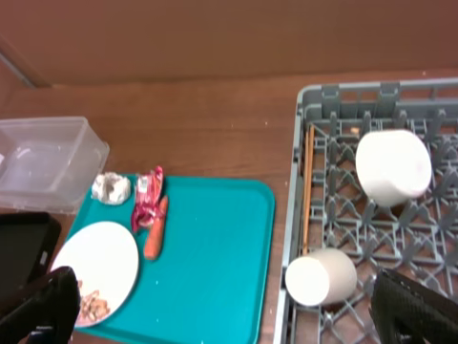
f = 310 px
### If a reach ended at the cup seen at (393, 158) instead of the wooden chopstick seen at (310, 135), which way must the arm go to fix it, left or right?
Left

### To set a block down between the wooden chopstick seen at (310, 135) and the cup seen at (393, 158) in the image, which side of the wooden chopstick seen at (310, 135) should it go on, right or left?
Right

